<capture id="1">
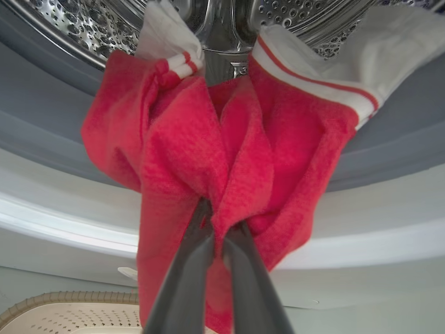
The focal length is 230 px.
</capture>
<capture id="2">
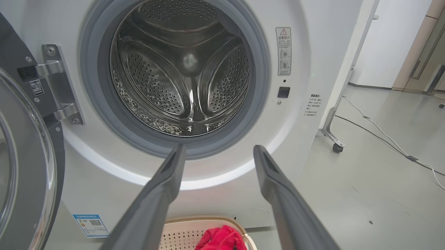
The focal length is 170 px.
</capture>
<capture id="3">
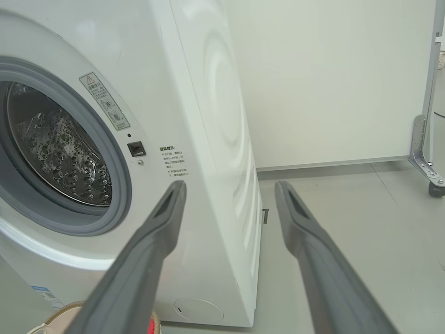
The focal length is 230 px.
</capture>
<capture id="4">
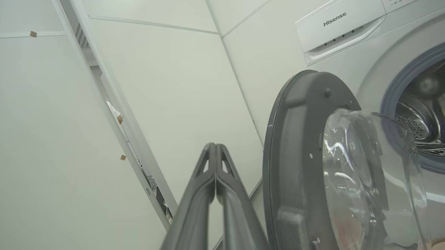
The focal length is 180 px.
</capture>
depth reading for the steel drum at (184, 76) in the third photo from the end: 59.9 cm.
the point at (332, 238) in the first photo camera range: 14.8 cm.
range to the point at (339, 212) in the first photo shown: 12.8 cm.
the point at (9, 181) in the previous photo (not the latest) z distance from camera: 42.3 cm.
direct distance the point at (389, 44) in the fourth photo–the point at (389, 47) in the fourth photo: 0.4 cm.
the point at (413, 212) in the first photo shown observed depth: 11.9 cm.
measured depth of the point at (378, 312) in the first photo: 42.9 cm.
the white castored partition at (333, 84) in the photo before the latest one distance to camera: 73.7 cm.
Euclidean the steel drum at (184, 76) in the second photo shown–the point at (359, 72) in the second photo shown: 301.1 cm.
